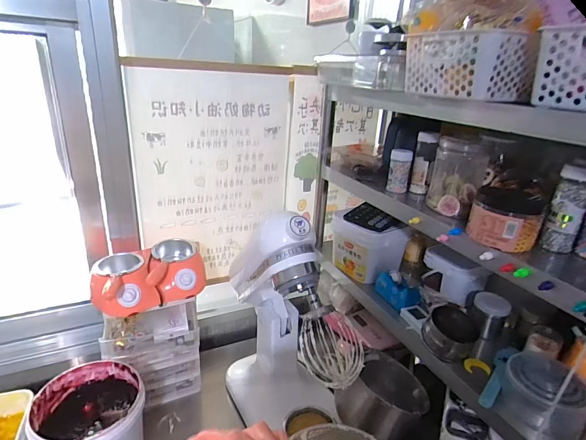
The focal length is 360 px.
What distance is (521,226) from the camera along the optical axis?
0.537 metres

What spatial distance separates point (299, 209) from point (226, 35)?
1507mm

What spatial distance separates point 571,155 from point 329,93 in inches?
21.18

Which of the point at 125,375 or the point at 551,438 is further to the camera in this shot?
the point at 125,375

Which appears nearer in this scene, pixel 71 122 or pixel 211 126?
pixel 71 122

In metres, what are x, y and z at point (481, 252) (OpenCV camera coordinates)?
(0.294, 0.050, 0.567)

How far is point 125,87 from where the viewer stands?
0.810 m

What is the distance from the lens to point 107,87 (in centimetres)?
76.1

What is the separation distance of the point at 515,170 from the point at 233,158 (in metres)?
0.640

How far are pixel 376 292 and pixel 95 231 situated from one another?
699 mm

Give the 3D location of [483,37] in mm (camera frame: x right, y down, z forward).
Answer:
(269, -257, 514)

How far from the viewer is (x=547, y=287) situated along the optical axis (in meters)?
0.485

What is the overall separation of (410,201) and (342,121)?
378 mm

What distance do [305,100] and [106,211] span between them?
580 mm

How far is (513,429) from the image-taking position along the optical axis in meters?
0.558

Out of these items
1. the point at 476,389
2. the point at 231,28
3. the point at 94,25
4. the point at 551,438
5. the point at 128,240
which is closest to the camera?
the point at 551,438

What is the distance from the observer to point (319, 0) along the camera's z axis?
1392mm

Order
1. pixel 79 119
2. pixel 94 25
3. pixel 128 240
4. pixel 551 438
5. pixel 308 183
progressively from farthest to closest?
1. pixel 308 183
2. pixel 128 240
3. pixel 79 119
4. pixel 94 25
5. pixel 551 438

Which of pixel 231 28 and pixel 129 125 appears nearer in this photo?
pixel 129 125

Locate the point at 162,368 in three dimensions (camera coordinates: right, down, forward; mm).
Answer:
(-314, 356, 875)

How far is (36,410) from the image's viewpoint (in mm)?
688

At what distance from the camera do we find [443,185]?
0.689 metres

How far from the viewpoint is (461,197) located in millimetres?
656
